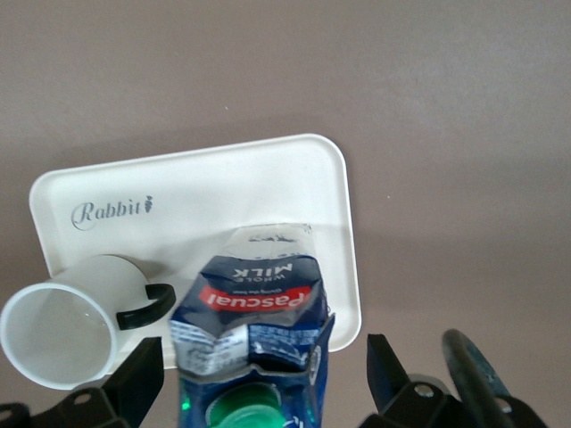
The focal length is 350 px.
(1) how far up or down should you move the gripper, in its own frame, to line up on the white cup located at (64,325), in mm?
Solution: 63 mm down
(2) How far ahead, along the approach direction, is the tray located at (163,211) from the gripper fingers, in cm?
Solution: around 18.3 cm
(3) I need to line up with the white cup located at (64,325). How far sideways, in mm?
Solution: 199 mm left
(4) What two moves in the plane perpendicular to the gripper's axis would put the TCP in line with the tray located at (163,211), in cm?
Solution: 10.9 cm left / 4.3 cm up
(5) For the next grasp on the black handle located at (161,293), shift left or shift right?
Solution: left
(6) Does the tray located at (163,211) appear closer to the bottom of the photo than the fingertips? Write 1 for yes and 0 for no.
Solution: 0
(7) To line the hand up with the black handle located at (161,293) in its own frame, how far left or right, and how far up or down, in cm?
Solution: 10.9 cm left / 3.5 cm down
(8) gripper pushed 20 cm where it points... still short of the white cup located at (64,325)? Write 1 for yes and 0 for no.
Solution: 0
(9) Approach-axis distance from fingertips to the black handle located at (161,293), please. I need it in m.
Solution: around 0.165 m
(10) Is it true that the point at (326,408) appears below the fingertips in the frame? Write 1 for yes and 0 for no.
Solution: 1
